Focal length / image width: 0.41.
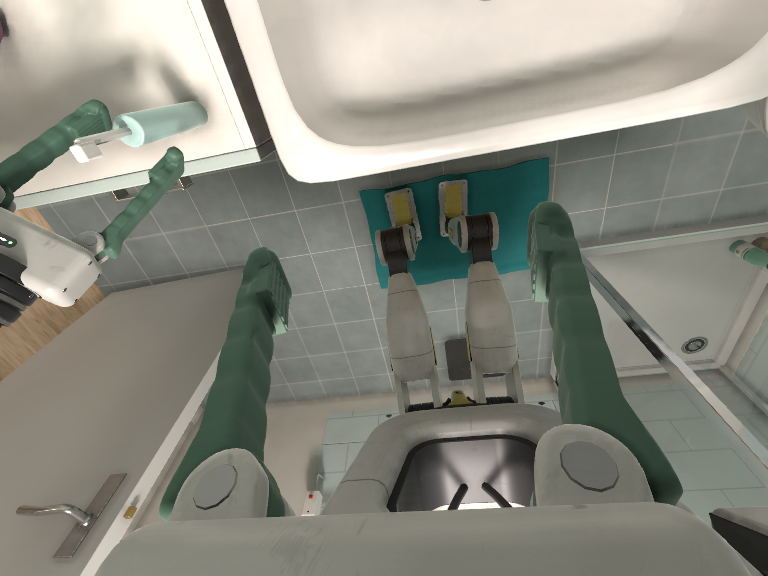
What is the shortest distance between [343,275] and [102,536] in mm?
1092

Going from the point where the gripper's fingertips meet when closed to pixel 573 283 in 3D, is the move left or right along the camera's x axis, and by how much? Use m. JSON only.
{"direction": "right", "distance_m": 0.054}

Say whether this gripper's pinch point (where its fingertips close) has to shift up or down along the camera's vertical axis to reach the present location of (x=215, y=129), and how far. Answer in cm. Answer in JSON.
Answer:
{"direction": "up", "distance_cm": 18.8}

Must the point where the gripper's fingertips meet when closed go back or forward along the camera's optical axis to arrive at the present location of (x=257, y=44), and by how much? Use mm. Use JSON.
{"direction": "forward", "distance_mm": 193}

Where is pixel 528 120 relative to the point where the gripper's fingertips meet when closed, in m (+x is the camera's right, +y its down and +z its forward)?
(0.164, -0.182, 0.226)

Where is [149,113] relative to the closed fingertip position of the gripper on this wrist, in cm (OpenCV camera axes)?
(-24.3, -15.6, 16.0)

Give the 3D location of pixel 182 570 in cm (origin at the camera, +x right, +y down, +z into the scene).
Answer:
(-3.1, 4.4, 5.2)

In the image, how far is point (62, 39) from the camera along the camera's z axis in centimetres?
39.0

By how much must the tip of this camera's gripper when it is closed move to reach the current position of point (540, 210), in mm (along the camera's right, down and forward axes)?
(61, -16, -27)

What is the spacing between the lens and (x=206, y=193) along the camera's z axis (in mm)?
1336

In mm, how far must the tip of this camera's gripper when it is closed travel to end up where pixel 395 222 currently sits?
1180

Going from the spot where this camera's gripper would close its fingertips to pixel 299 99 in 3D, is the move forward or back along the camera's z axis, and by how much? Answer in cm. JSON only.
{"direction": "forward", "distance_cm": 24.3}

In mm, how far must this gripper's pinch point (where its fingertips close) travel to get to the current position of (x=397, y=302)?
621

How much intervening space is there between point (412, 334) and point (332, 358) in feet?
3.775

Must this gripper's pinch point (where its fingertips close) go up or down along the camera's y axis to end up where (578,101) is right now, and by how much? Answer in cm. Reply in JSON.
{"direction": "up", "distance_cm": 21.2}

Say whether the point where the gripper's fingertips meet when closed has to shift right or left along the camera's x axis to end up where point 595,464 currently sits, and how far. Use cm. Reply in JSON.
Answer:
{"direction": "right", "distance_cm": 3.1}

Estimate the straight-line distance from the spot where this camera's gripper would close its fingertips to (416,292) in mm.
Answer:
638

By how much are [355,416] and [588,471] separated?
1931 mm

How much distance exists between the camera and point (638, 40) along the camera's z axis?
0.452m

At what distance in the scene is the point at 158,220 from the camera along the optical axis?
1.410 meters
